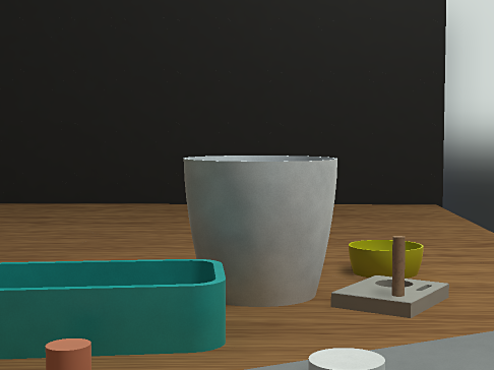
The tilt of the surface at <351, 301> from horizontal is 89°.
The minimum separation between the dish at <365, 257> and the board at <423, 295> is 1.5 inches.
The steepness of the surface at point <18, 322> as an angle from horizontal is 90°.
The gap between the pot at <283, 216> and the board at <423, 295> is 0.9 inches.
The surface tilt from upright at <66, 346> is 89°.
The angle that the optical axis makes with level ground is 4°.
